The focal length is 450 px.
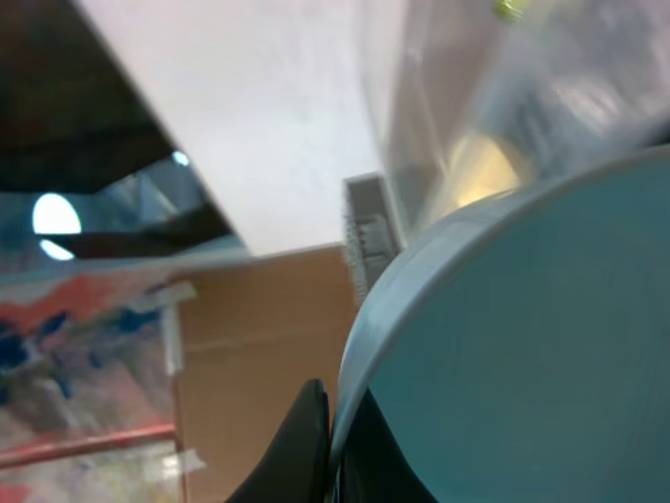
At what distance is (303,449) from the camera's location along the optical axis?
2.68 inches

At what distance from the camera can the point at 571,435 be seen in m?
0.133

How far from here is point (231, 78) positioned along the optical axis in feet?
1.990

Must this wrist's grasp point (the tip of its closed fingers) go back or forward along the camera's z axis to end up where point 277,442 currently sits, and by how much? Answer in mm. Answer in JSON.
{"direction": "back", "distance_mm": 25}

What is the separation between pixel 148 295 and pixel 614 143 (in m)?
1.247

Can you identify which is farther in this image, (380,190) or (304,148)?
(304,148)

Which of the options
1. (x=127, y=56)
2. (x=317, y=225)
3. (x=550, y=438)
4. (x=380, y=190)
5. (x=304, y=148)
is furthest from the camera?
(x=317, y=225)

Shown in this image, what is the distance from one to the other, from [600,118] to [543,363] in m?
0.140

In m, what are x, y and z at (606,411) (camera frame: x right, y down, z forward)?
(0.078, 0.046, 0.130)

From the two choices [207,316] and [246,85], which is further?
[207,316]

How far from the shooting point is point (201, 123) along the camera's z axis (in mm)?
687

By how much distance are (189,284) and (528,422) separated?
3.982ft

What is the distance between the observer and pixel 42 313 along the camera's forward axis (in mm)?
1265

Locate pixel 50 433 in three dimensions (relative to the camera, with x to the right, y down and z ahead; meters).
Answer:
(-0.757, 0.486, 1.189)

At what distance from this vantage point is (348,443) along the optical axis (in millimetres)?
70

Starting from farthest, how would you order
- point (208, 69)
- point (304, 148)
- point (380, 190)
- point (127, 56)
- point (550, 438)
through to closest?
point (304, 148) → point (380, 190) → point (208, 69) → point (127, 56) → point (550, 438)

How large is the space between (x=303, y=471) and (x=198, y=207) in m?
1.120

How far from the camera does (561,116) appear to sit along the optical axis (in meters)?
0.241

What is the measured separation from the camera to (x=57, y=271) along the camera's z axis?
50.74 inches

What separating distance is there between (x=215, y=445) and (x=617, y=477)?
118.7 centimetres

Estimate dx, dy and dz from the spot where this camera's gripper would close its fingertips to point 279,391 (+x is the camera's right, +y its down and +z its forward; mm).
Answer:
(-142, 331, 1084)

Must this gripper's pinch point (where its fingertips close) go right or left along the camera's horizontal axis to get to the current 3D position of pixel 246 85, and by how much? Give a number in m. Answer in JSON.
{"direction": "left", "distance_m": 0.121}

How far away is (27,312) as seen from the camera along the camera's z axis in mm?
1269

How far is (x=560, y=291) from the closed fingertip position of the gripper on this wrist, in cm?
7.2

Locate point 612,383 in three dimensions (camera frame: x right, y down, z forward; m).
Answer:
(0.079, 0.037, 0.129)

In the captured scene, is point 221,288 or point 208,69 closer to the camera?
point 208,69

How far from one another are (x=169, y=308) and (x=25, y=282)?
0.444 m
